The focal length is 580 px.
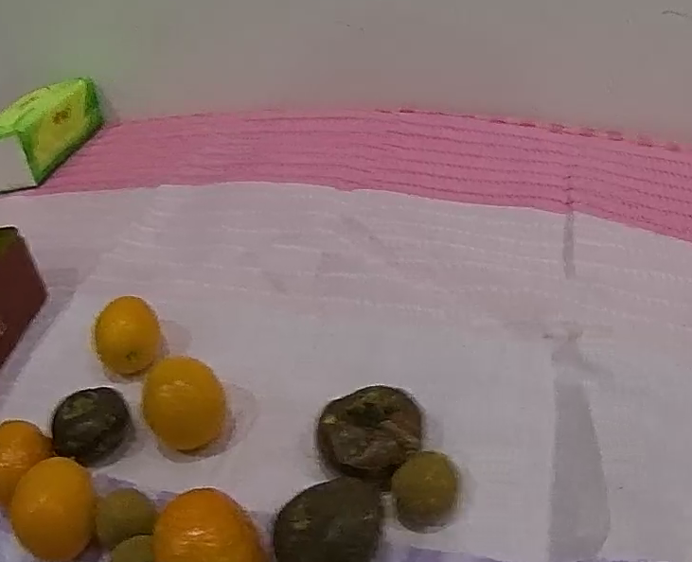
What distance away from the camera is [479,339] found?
10.73 inches

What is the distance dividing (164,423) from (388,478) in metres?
0.09

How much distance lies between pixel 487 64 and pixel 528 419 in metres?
0.34

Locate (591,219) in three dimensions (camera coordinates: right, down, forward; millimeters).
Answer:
(155, -45, 353)

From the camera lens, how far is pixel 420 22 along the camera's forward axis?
0.46 meters

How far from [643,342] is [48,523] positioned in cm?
27.7

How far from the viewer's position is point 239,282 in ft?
1.07

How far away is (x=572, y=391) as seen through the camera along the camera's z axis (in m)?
0.24

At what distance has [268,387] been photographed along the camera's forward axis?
261mm

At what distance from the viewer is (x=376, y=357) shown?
10.61 inches

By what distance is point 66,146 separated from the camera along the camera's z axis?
0.53m

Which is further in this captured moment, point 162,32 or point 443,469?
point 162,32

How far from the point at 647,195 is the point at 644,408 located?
8.14 inches

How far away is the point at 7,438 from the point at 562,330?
0.858 feet

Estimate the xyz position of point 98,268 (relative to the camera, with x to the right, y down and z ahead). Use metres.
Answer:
(-0.160, -0.014, 0.356)

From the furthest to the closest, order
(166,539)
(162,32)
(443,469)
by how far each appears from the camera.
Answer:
(162,32), (443,469), (166,539)

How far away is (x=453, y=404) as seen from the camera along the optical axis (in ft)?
0.80

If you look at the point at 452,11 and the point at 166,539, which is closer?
the point at 166,539

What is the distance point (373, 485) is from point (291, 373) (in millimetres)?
76

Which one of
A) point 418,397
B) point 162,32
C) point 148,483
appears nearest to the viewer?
point 148,483

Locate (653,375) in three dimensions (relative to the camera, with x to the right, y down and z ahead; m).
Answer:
(0.144, 0.039, 0.244)

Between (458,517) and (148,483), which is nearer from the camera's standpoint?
(458,517)

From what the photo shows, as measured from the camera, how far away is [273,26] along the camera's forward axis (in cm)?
48.8
